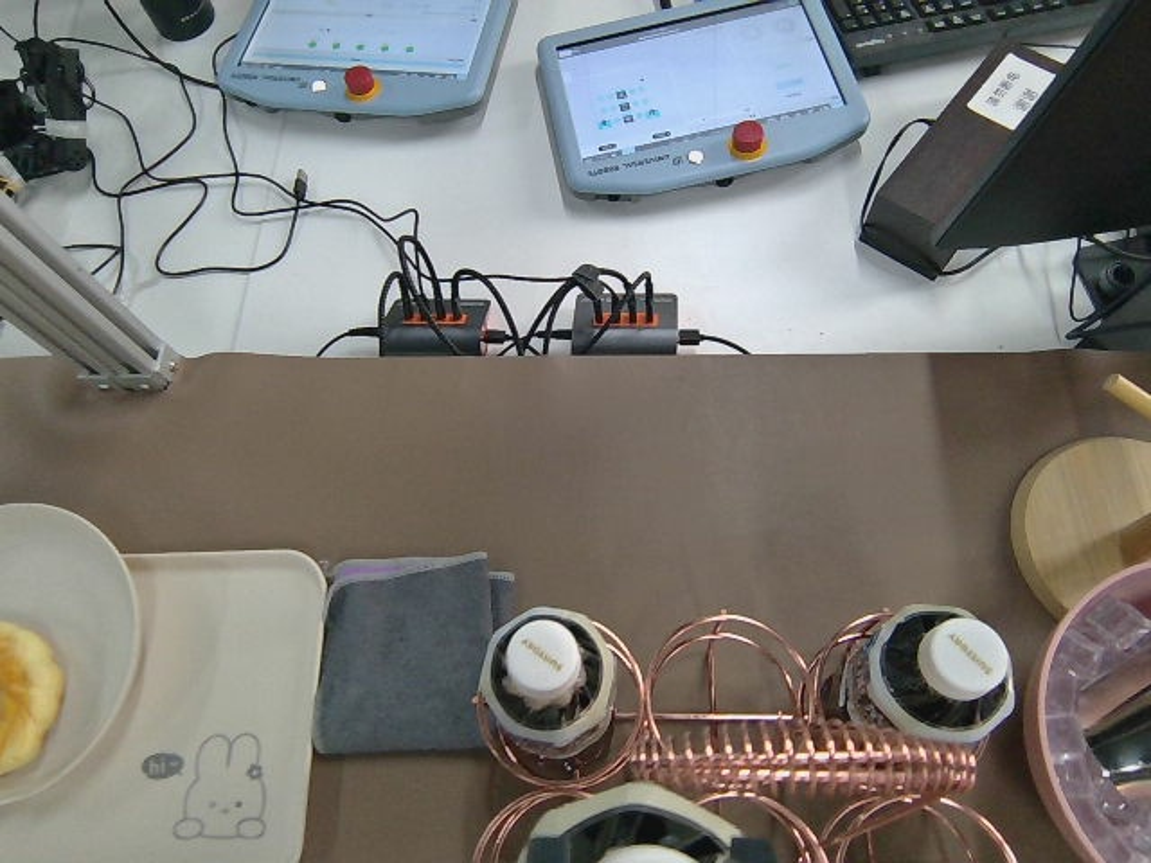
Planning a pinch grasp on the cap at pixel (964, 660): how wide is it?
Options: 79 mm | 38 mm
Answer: 38 mm
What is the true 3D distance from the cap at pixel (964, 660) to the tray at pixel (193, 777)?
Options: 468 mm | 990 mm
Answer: 468 mm
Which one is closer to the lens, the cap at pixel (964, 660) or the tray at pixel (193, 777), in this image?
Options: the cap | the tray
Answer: the cap
